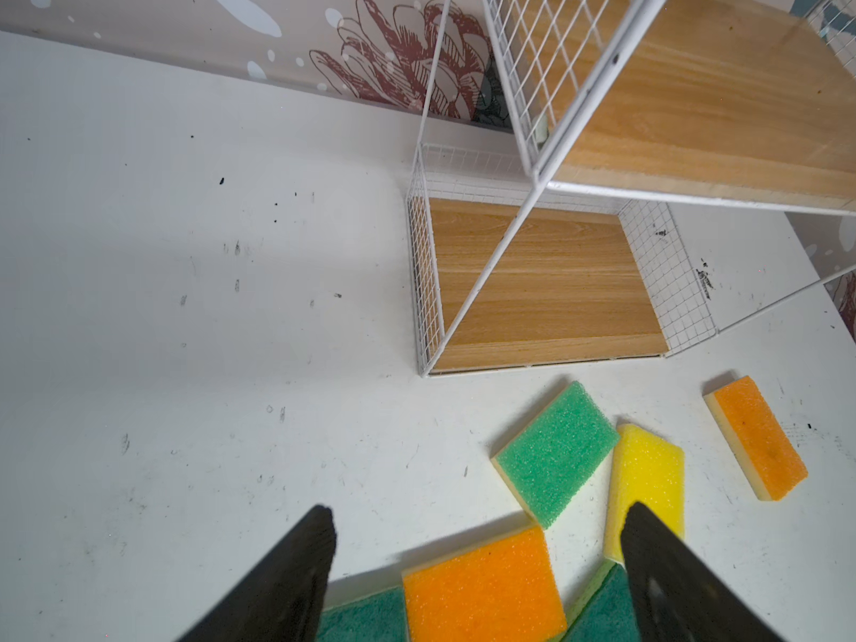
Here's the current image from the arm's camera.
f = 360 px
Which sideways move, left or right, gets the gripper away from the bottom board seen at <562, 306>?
left
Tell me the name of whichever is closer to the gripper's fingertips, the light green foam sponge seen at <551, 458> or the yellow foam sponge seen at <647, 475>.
the light green foam sponge
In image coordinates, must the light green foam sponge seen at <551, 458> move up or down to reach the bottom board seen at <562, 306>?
up
